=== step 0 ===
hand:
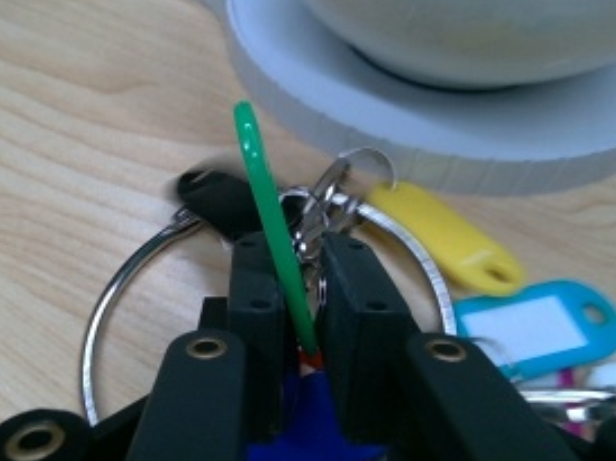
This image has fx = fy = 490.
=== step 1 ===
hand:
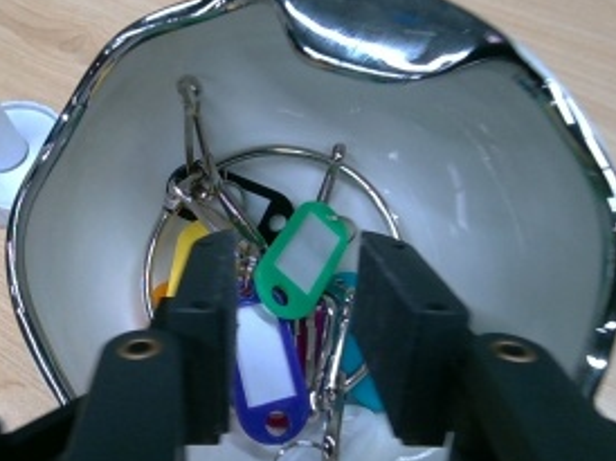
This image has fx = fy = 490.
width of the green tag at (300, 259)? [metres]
0.022 m
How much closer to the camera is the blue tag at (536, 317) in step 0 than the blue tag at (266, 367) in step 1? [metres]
0.021 m
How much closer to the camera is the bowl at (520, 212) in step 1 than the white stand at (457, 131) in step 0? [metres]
0.042 m
